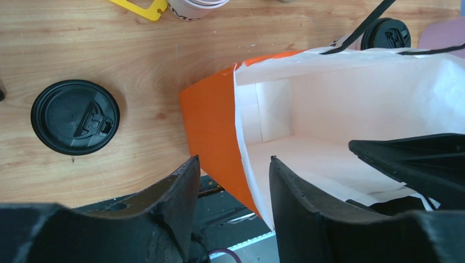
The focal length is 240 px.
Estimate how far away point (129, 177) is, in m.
0.374
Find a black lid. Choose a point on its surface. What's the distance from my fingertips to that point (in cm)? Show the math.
Where the fingertips would meet: pixel (234, 161), depth ≈ 14.9 cm
Black lid: pixel (74, 112), depth ≈ 29.4 cm
Forward = object depth - fingertip depth = 29.4 - 14.9 = 14.5 cm
Right of the fingertips ≈ -20.1 cm
Down from the fingertips ≈ -4.4 cm
Distance = √(forward² + right² + down²) = √(14.5² + (-20.1)² + (-4.4)²) = 25.2 cm
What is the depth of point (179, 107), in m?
0.384
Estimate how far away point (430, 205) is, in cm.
19.7
